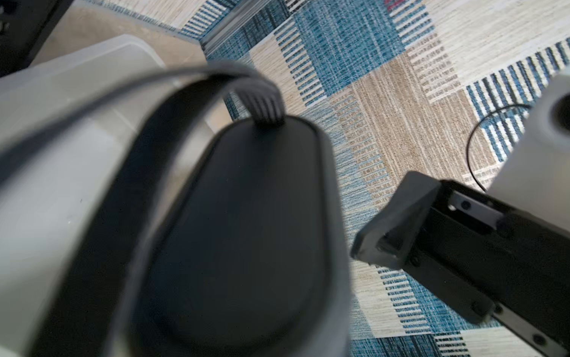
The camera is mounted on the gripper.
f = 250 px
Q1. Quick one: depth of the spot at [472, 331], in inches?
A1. 23

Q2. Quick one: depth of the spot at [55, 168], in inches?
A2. 12

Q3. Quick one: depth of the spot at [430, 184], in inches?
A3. 7

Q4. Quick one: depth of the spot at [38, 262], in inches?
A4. 10

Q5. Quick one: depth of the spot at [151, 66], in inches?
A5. 12

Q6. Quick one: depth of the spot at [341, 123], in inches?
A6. 24

